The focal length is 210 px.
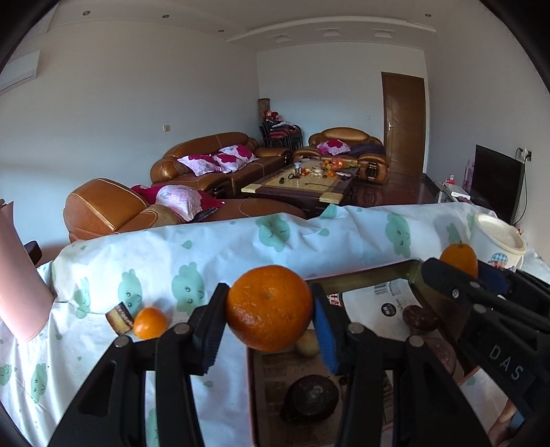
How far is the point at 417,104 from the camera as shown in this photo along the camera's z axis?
8.850ft

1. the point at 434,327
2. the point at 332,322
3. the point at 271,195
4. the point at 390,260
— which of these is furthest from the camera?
the point at 271,195

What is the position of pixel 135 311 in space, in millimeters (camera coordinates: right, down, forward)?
(-170, 97, 218)

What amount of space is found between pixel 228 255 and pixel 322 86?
14.558 feet

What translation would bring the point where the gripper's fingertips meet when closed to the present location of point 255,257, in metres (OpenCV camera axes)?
(-0.015, -0.009, 0.112)

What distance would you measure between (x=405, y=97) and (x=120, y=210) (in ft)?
15.144

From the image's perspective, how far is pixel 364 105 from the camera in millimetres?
3189

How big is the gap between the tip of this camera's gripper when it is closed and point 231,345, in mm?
97

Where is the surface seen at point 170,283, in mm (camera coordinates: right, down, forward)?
(-120, 58, 233)

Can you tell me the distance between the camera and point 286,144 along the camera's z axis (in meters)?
3.687

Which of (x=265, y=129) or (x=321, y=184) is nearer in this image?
(x=321, y=184)

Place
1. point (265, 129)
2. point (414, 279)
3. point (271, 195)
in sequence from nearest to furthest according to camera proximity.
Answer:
1. point (414, 279)
2. point (271, 195)
3. point (265, 129)

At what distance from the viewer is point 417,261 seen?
0.197 metres

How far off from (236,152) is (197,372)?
9.897 ft

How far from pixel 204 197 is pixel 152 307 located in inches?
50.15

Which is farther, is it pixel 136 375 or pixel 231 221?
pixel 231 221

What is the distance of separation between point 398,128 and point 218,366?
4.511m

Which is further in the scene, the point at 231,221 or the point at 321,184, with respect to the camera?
the point at 321,184

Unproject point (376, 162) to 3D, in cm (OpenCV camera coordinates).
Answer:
(163.0, -110.6, 275.7)

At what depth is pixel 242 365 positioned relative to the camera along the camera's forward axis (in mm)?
164

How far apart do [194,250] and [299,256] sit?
12.5 centimetres

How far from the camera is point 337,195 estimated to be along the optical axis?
4.591 ft

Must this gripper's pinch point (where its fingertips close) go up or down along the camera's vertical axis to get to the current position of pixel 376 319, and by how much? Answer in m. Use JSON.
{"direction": "down", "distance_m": 0.055}

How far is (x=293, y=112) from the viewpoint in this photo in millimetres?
3828

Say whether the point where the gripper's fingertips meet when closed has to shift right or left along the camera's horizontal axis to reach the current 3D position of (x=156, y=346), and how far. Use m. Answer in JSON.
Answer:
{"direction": "left", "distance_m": 0.041}

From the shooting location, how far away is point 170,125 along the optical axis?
7.589ft

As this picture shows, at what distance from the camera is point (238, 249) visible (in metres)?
0.243
